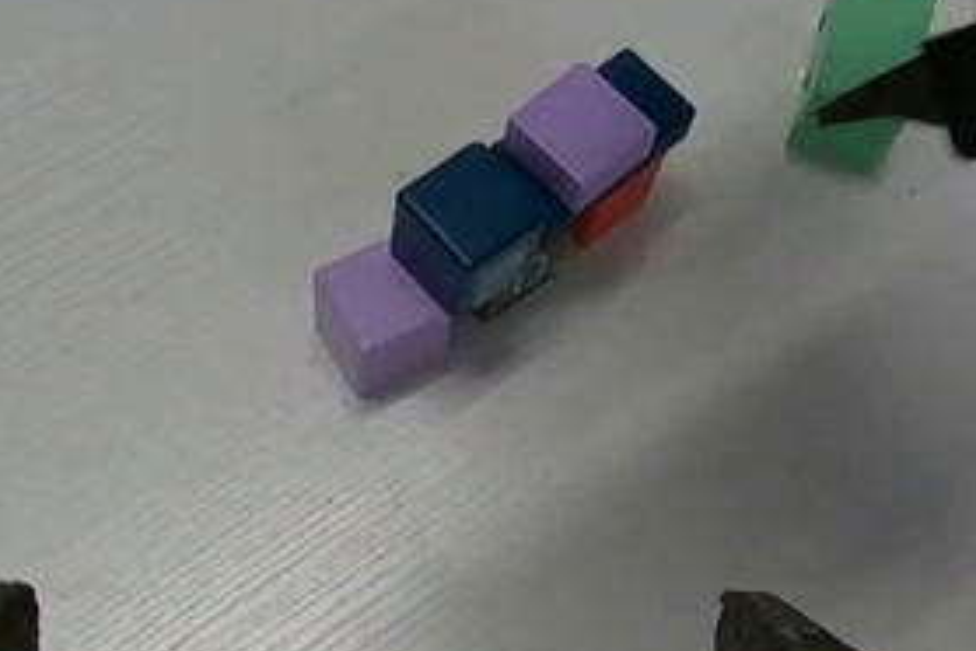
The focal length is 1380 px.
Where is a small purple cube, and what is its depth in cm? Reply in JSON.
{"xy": [386, 330], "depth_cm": 37.7}
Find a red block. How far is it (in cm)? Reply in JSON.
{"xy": [627, 197], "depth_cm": 40.6}
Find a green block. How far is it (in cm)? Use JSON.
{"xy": [883, 5], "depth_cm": 42.9}
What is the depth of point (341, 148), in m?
0.432
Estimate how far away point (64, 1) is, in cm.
44.6
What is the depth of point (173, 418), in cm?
39.6
